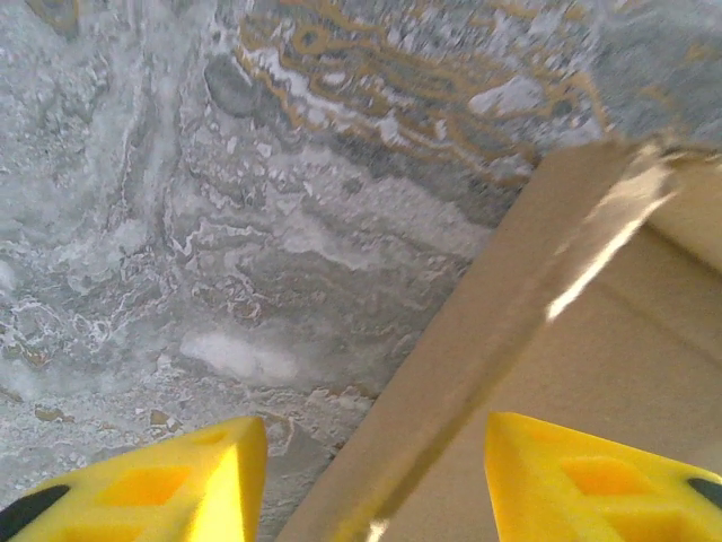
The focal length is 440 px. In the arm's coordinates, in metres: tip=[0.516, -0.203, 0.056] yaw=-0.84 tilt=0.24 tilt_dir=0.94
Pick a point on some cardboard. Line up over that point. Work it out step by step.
Cardboard: at (582, 322)
Where the gripper would land: (378, 372)
Offset right in the picture ≈ 0.055 m
Offset up in the picture ≈ 0.015 m
Picture right, in the arm's axes = (cos(yaw), sin(yaw)) = (cos(-0.84), sin(-0.84)) = (0.667, -0.745)
Picture up, in the arm's axes = (-sin(yaw), cos(yaw)) = (0.745, 0.667)
Move = offset right × picture right + offset up × picture up = 0.055 × (0.667, -0.745) + 0.015 × (0.745, 0.667) = (0.048, -0.031) m
Target = tip + move = (0.516, -0.203) + (0.048, -0.031) = (0.564, -0.234) m
Length of the move = √(0.048² + (-0.031)²) = 0.057 m
Lined up already (within 0.02 m)? 0.057 ≥ 0.02, so no
